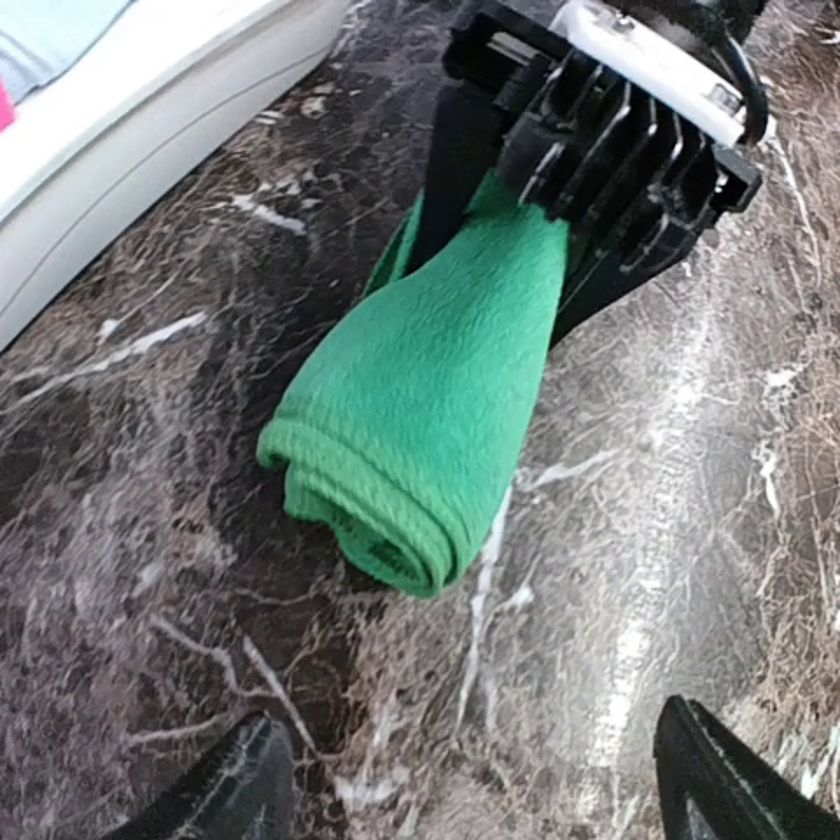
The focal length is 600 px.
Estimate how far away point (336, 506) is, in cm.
15.4
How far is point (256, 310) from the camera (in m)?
0.220
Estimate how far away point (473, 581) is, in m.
0.198
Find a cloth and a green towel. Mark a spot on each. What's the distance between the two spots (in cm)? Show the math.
Cloth: pixel (30, 39), depth ≈ 21.1 cm
Green towel: pixel (399, 424), depth ≈ 15.1 cm
Offset in the image plane ≈ 28.8 cm
Depth offset = 21.1 - 15.1 = 6.0 cm
Total distance = √(offset in the image plane² + depth offset²) = √(28.8² + 6.0²) = 29.4 cm
